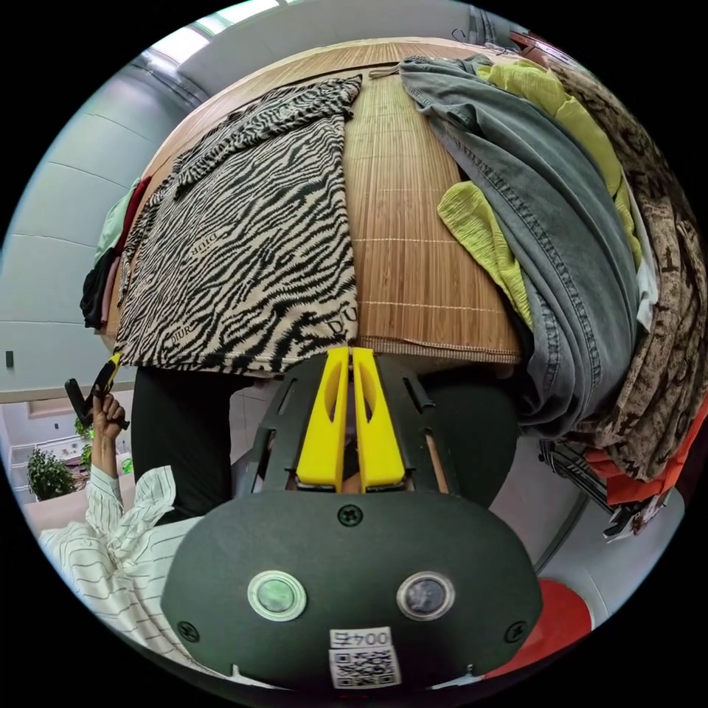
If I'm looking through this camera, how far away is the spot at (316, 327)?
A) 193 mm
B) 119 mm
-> A
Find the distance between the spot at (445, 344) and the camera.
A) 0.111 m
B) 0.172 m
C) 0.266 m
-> B
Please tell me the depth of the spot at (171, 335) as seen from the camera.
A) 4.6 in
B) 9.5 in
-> B
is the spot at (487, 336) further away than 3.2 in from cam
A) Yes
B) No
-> A
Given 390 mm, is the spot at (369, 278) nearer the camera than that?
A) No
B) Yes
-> B
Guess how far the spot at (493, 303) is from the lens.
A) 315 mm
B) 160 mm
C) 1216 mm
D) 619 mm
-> B
